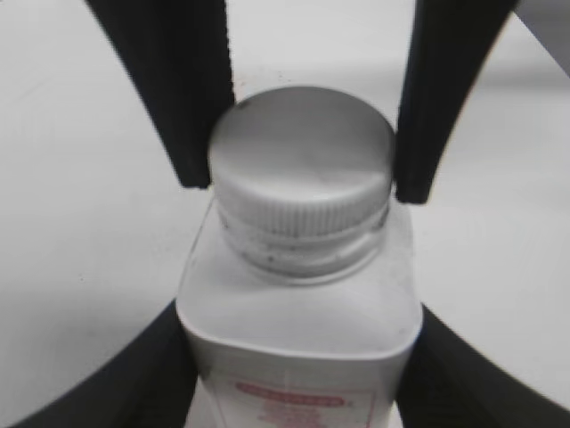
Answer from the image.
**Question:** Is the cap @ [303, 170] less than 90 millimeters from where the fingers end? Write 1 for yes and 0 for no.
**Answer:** 1

